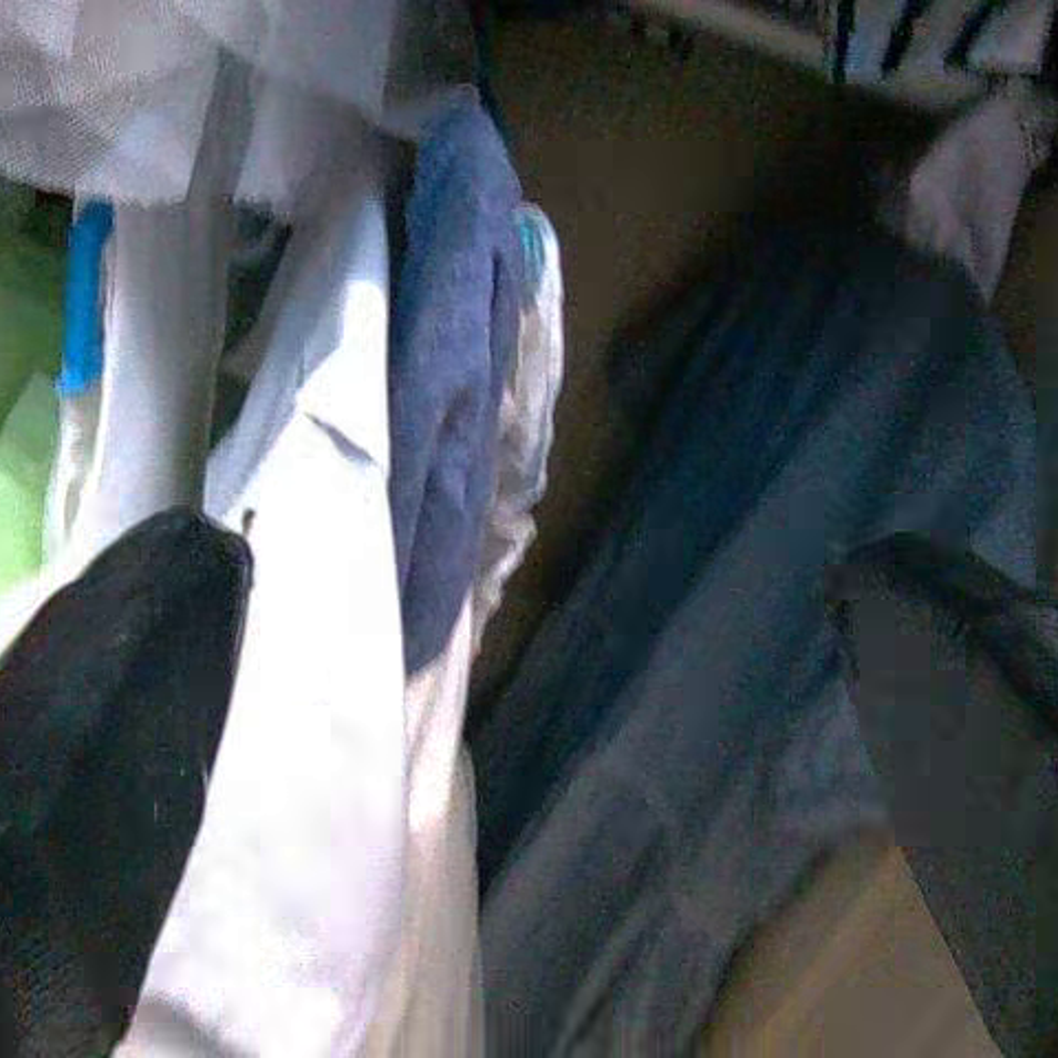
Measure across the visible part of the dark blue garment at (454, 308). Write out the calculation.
Real size ~ 12.9 cm
Edge pixels: (440, 652), (463, 108)
Size in the image = sqrt((463 - 440)**2 + (652 - 108)**2) = 544 px
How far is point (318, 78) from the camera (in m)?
0.18
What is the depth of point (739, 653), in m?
0.36
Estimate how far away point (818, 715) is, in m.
0.33
